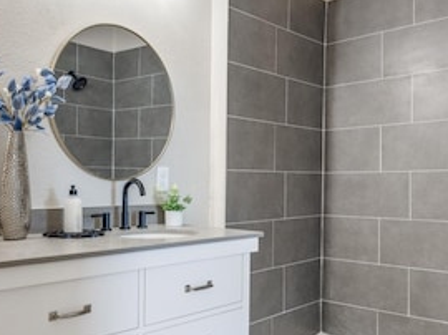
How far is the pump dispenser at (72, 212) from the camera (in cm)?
196.3
